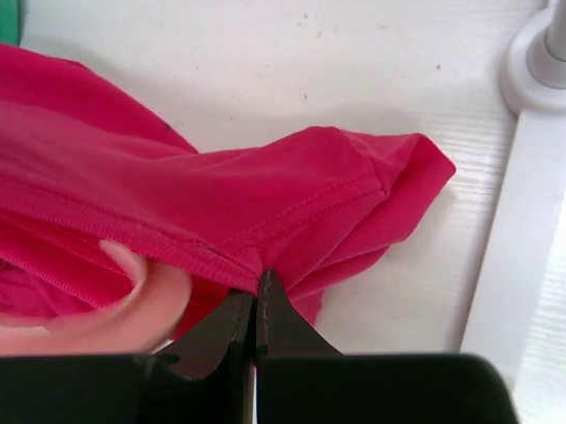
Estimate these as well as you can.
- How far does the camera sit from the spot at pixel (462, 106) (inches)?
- I'd estimate 9.9 in.
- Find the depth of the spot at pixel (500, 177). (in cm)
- 23.9 cm, roughly.
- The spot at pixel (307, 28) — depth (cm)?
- Maybe 29.4 cm.
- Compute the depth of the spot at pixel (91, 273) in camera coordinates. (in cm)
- Its depth is about 16.4 cm.
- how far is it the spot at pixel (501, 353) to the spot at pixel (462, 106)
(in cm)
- I'd say 14.3 cm.
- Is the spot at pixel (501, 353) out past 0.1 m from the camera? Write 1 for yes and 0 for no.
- 1
